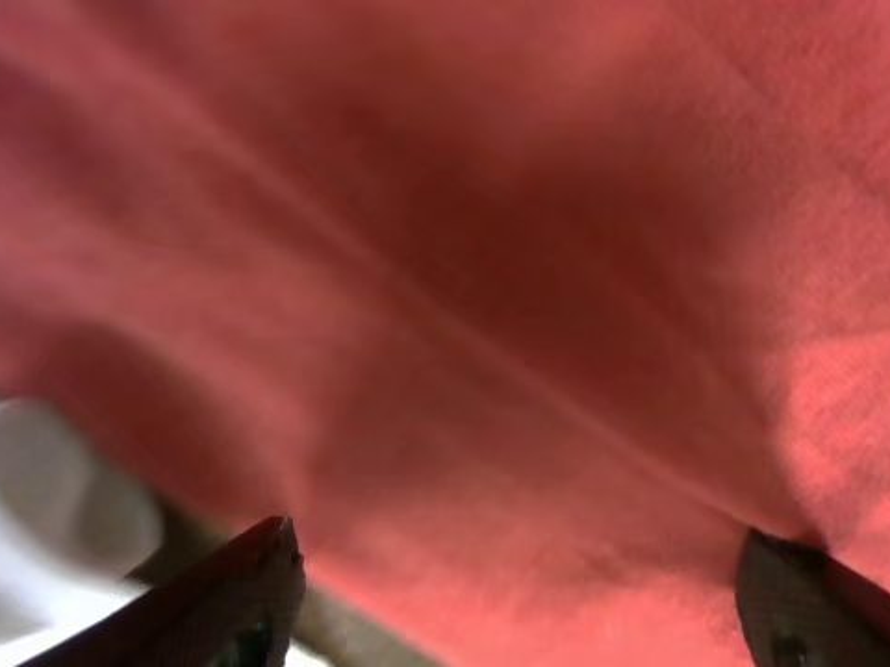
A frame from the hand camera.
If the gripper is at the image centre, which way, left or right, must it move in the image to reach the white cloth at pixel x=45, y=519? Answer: left
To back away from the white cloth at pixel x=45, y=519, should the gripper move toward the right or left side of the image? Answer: right
